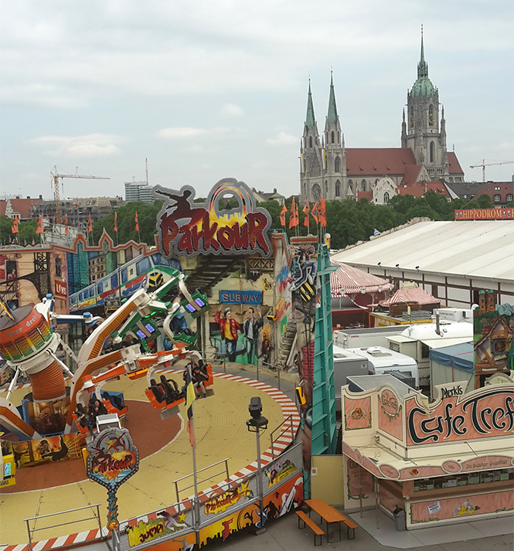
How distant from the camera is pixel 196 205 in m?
27.8

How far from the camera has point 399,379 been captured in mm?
20438

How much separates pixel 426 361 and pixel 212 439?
9.56 m

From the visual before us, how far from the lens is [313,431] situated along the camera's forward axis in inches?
649

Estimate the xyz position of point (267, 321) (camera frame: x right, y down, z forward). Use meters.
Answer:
(0.47, 2.16, 28.27)

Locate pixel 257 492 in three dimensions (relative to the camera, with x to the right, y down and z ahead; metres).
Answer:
(0.00, 5.56, 15.55)

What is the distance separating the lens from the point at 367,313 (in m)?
34.8

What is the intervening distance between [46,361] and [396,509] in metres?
11.2

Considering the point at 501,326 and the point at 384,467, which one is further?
the point at 501,326

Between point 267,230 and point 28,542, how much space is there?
16.7 m

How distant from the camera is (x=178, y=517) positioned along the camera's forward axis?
1412cm

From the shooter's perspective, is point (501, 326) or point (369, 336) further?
point (369, 336)

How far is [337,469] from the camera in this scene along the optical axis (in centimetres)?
1614

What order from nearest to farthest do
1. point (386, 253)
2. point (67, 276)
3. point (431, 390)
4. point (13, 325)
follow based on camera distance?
1. point (13, 325)
2. point (431, 390)
3. point (67, 276)
4. point (386, 253)

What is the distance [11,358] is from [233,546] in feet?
28.7

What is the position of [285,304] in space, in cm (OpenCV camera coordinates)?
(127, 131, 2709)

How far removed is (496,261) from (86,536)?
34245mm

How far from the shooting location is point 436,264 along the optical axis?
44.7 m

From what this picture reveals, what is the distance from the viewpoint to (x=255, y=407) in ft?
46.7

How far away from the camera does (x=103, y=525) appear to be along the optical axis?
567 inches

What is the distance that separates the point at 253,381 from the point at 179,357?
24.6 feet

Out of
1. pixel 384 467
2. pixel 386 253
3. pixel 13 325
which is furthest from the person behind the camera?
pixel 386 253

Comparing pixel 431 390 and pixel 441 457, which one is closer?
pixel 441 457
